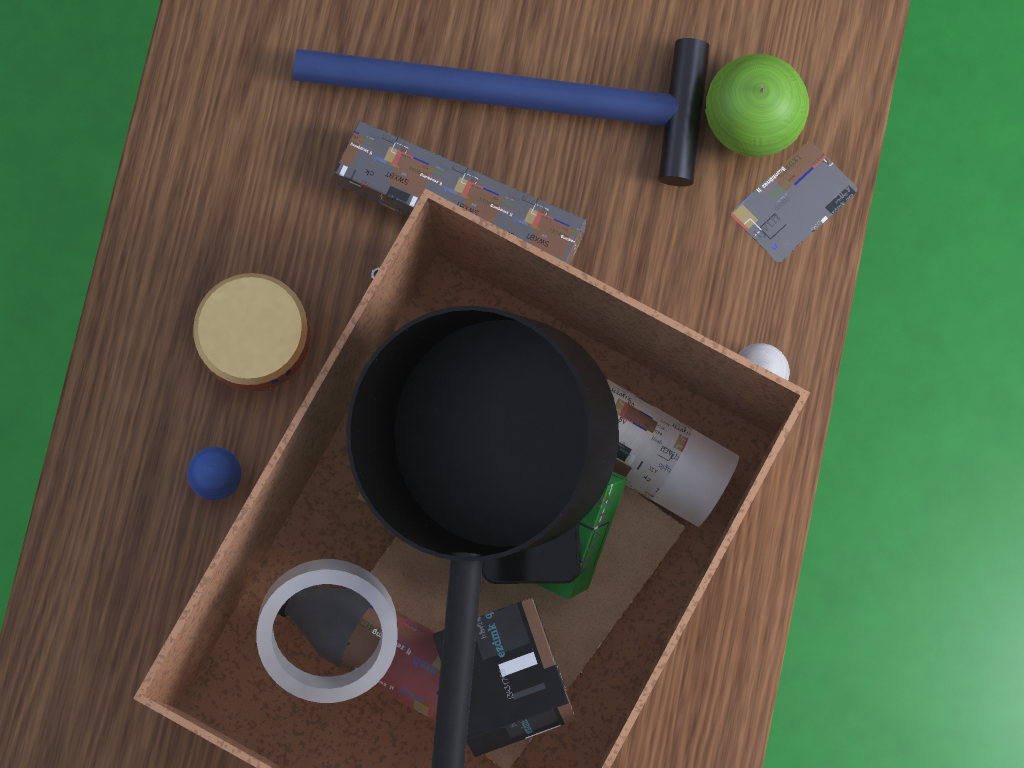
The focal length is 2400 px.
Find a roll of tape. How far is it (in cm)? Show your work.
Location: (319, 684)
Edge pixels: (327, 559), (327, 702)
Span in pixels = 702 - 559 = 143 px
Real span ~ 10.0 cm
Depth = focal length * real span / span in pixels = 2400 * 10.0 / 143 = 167.8 cm
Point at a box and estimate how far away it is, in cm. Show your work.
Location: (513, 680)
Edge pixels: (481, 616), (524, 738)
Span in pixels = sqrt((524 - 481)**2 + (738 - 616)**2) = 129 px
Real span ~ 9.0 cm
Depth = focal length * real span / span in pixels = 2400 * 9.0 / 129 = 167.4 cm
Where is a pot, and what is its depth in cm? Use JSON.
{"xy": [478, 459], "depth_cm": 168.4}
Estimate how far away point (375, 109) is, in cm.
184.9
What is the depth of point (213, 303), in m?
1.78
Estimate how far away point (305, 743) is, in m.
1.76
